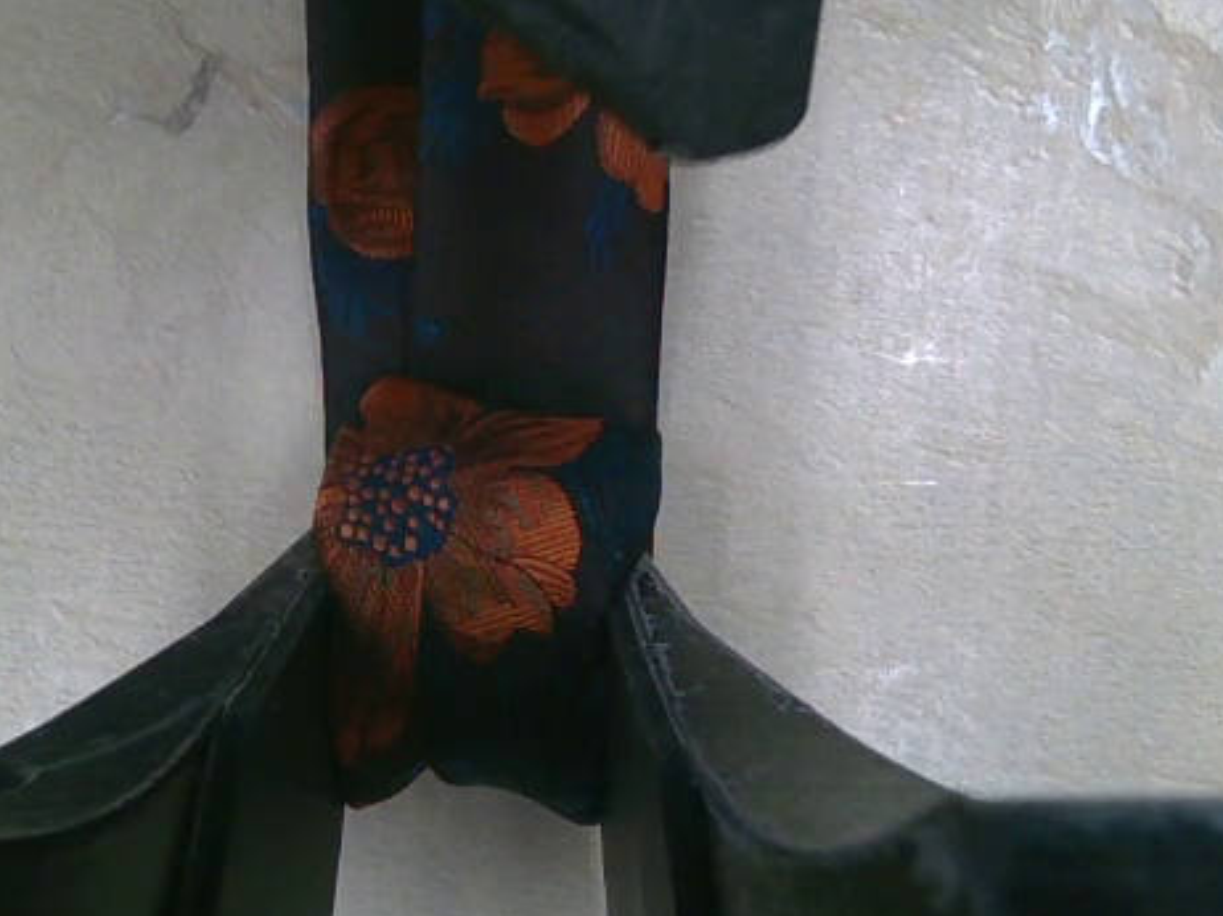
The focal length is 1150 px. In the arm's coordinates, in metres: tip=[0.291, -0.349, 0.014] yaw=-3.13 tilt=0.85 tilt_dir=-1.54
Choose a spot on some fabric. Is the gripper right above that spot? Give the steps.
Fabric: at (483, 183)
Going straight down, the gripper lands at: (476, 550)
Offset right in the picture: about 0.001 m
Offset up in the picture: about 0.047 m
Picture right, in the arm's axes = (cos(yaw), sin(yaw)) = (cos(-3.13), sin(-3.13)) = (-1.000, -0.012)
Picture up, in the arm's axes = (-sin(yaw), cos(yaw)) = (0.012, -1.000)
Move = offset right * picture right + offset up * picture up = 0.001 * (-1.000, -0.012) + 0.047 * (0.012, -1.000) = (0.000, -0.047) m
New position = tip + move = (0.291, -0.349) + (0.000, -0.047) = (0.291, -0.396) m
Distance to move = sqrt(0.000^2 + (-0.047)^2) = 0.047 m
Lined up (within 0.02 m)? 0.047 >= 0.02, so no
